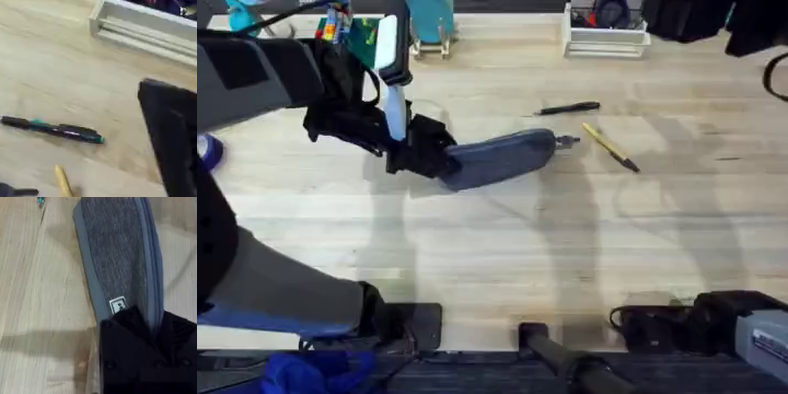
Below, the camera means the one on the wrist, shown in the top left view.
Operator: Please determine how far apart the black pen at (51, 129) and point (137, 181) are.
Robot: ~4.6 inches
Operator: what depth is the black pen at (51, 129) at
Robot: ~18.6 inches
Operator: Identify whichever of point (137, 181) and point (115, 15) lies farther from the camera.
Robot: Point (115, 15)
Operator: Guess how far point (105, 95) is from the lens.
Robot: ~19.7 inches
